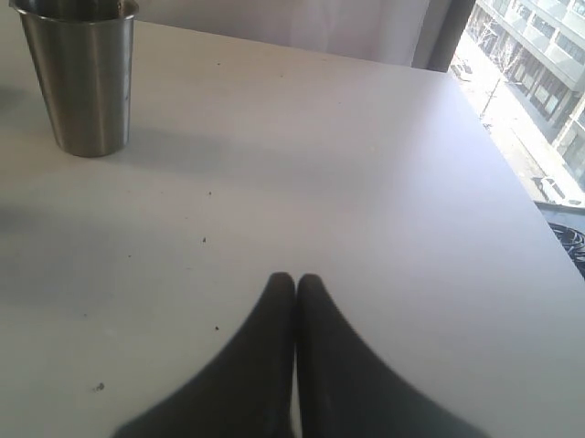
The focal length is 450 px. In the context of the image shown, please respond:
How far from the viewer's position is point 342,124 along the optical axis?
20.69 inches

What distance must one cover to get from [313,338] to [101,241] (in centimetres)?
27.8

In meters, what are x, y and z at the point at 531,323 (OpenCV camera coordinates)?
(0.173, 0.090, 0.328)

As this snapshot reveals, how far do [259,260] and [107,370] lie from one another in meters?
0.12

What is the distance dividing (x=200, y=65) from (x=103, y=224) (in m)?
0.32

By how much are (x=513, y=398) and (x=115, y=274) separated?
26.4 centimetres

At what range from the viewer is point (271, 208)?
0.38 metres

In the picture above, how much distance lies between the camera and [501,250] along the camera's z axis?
0.39m

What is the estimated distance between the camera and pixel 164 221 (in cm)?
35.1

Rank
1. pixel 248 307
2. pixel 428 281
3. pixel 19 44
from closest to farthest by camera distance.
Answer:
1. pixel 248 307
2. pixel 428 281
3. pixel 19 44

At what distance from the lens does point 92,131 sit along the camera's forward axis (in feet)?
1.26

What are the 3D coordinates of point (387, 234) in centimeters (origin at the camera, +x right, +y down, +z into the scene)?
(8.1, 3.0, 38.0)

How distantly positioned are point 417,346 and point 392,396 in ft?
0.82

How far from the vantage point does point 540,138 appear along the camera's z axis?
1937mm

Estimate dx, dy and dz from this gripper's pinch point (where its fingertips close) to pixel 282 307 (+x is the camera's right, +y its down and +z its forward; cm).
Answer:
(-0.3, -1.1, -2.4)

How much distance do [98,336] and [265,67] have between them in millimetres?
449

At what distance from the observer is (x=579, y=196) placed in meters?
1.79

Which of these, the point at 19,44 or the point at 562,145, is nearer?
the point at 19,44

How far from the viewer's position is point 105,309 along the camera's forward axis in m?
0.28

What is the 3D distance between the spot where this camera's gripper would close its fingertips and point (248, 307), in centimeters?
18.4

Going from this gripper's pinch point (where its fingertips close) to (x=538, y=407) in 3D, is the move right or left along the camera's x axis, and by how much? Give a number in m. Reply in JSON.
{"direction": "right", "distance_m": 0.148}

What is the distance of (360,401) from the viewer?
63mm

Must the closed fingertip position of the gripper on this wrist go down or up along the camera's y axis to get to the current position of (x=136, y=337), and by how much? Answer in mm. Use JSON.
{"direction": "down", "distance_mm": 48}

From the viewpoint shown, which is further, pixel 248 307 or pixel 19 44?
pixel 19 44

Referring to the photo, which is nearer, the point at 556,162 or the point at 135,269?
the point at 135,269

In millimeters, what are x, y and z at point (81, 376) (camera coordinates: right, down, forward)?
(-113, 96, 246)

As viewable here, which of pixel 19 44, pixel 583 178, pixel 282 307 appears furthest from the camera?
pixel 583 178
